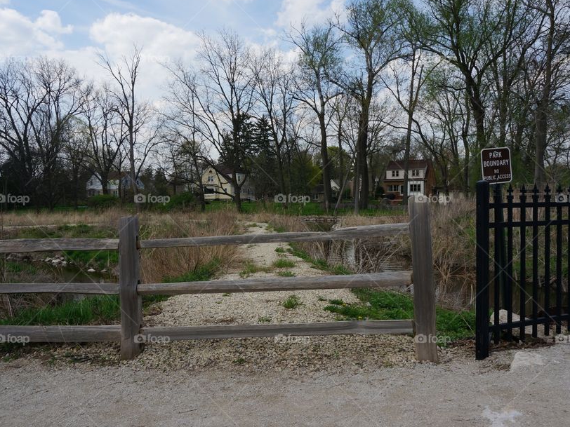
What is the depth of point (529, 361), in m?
4.000
